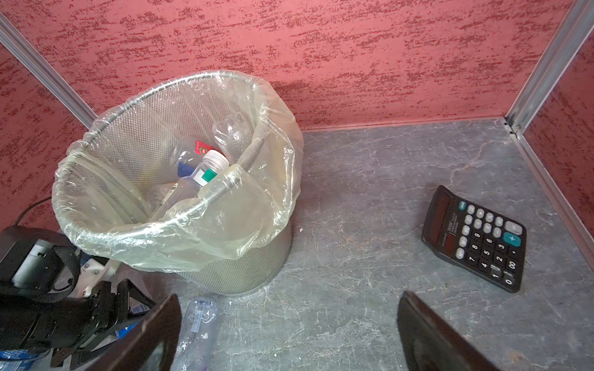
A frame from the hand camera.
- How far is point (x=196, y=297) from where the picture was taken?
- 17.6 in
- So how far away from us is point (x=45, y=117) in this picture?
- 24.4 in
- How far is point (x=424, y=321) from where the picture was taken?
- 3.1 in
